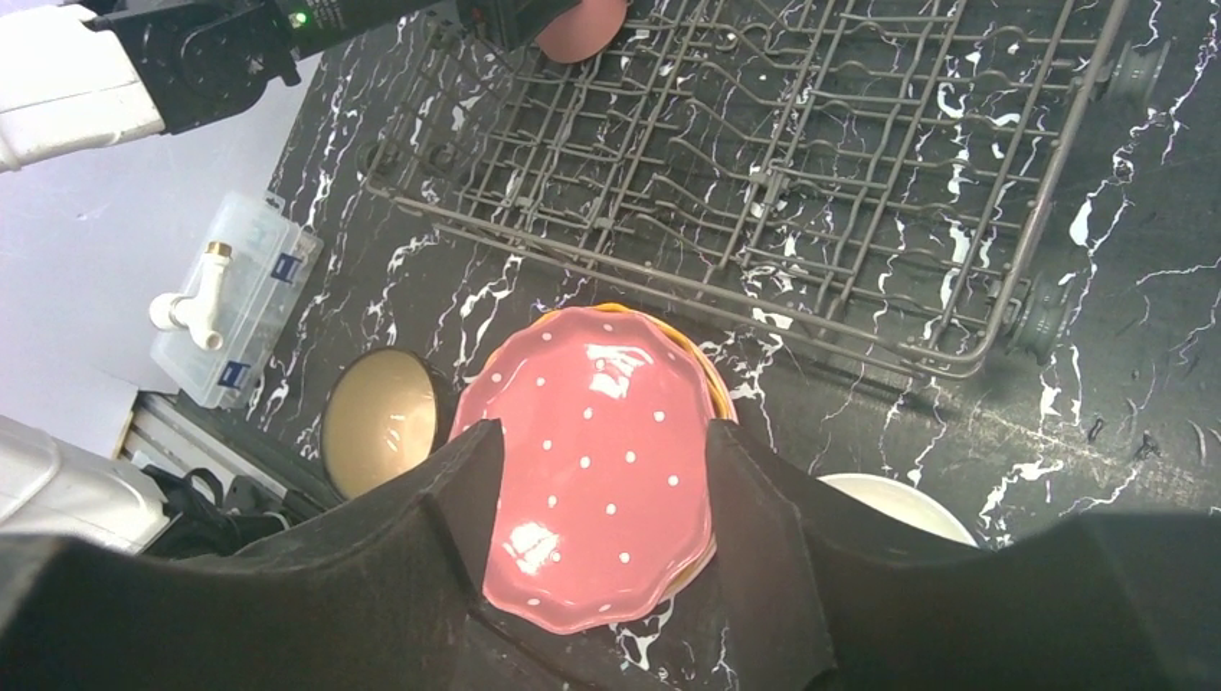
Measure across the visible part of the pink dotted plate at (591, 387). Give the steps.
Physical span ≈ 19.3 cm
Edge pixels: (562, 311), (621, 620)
Apparent span = √((621 − 562)² + (620 − 311)²) = 315 px
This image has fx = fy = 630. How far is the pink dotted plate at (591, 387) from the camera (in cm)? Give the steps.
Distance = focal length × physical span / apparent span = 630 × 19.3 / 315 = 38.6 cm
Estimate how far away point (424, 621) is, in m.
0.088
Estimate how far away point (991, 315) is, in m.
0.344
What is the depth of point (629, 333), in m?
0.396
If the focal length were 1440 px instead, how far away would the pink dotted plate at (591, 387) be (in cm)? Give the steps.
Distance = focal length × physical span / apparent span = 1440 × 19.3 / 315 = 88.2 cm
